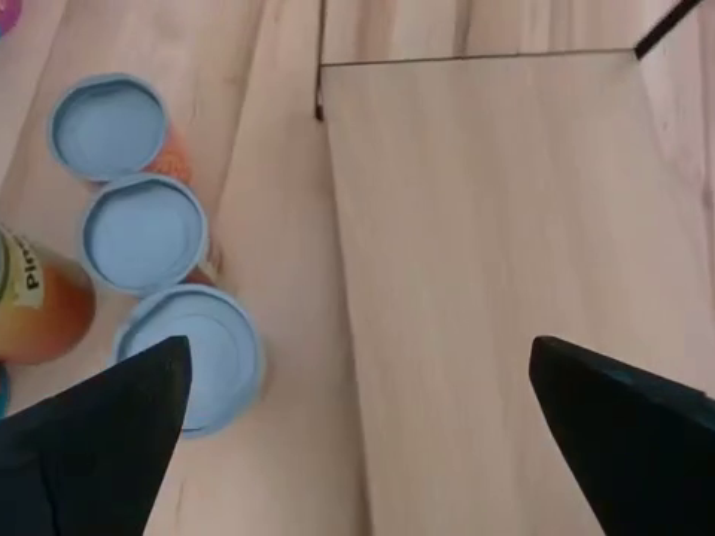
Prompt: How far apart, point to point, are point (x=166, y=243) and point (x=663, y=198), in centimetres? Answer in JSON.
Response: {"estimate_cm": 27.9}

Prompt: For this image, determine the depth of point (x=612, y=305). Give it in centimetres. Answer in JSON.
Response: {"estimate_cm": 27.0}

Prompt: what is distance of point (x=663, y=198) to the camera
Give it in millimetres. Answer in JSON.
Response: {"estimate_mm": 289}

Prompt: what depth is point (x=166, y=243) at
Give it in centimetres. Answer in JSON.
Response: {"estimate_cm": 24.3}

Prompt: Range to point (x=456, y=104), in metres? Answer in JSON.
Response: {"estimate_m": 0.289}

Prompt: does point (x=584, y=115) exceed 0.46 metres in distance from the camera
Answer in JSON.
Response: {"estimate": false}

